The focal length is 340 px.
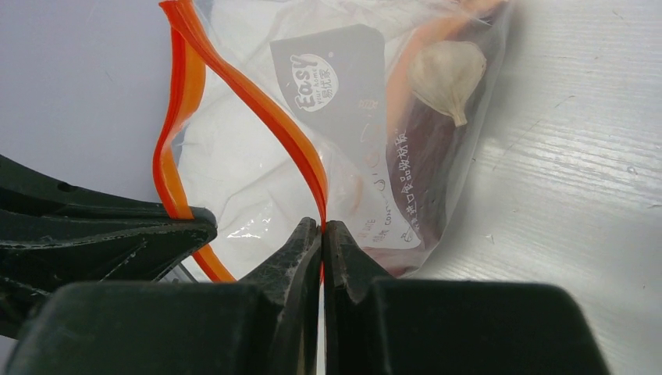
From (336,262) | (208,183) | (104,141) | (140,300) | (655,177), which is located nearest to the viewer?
(140,300)

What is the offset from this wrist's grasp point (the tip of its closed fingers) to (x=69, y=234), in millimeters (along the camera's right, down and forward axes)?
(-128, 6, 18)

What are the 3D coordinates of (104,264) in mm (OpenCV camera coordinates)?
(-122, 43, 182)

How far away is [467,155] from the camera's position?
0.901 ft

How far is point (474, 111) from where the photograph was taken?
0.271 m

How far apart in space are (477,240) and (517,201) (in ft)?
0.135

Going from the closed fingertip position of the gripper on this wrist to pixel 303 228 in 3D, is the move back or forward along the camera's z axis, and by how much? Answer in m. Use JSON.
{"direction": "back", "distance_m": 0.020}

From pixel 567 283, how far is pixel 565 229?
0.035 metres

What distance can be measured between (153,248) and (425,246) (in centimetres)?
20.7

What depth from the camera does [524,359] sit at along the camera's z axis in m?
0.029

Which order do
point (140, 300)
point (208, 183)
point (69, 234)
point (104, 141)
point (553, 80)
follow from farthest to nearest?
1. point (104, 141)
2. point (208, 183)
3. point (553, 80)
4. point (69, 234)
5. point (140, 300)

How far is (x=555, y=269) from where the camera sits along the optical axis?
0.221 metres

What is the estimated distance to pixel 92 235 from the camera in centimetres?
17.2

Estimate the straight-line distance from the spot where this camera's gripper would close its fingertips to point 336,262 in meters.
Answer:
0.054

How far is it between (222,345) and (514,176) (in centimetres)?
25.6

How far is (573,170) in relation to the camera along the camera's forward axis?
219 millimetres

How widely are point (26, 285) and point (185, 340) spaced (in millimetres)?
196

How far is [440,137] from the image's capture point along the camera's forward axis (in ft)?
0.953

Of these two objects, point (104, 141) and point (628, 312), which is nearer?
point (628, 312)

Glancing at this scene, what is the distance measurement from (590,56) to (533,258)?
5.44 inches

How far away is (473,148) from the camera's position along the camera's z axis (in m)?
0.268

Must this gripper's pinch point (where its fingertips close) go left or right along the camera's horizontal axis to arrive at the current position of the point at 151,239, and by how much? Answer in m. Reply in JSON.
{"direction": "left", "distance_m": 0.096}

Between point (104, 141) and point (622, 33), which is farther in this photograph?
point (104, 141)

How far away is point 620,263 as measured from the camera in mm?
200

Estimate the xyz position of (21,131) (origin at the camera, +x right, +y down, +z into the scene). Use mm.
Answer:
(-459, -81, 498)

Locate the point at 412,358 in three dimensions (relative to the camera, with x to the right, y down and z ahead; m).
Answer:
(0.008, 0.016, 0.031)
